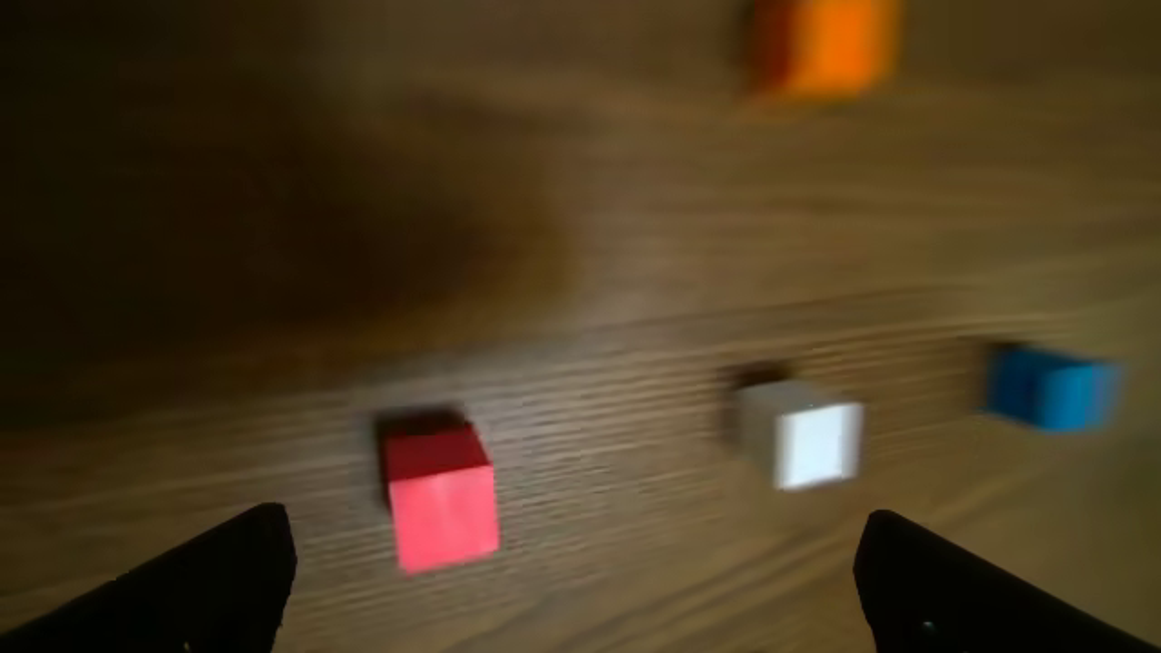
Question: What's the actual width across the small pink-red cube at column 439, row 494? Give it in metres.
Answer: 0.025

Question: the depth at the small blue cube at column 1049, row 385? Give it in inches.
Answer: 8.7

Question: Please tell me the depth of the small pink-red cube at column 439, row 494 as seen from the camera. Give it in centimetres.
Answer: 14.3

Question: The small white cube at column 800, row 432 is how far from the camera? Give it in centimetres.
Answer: 17.6

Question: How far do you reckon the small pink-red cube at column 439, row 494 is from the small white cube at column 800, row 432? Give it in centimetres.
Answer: 10.7

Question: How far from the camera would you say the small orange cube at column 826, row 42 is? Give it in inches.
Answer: 6.1

